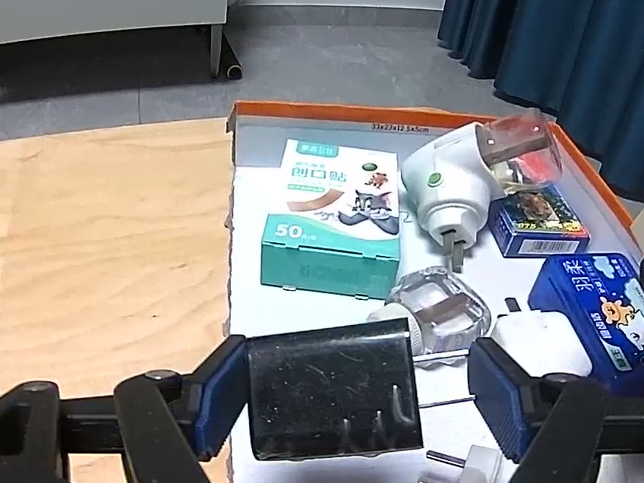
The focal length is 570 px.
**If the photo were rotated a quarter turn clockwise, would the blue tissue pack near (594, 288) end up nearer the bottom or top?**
Bottom

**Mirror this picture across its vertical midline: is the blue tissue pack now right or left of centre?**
Left

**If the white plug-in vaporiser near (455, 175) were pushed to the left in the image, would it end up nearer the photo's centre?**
Yes

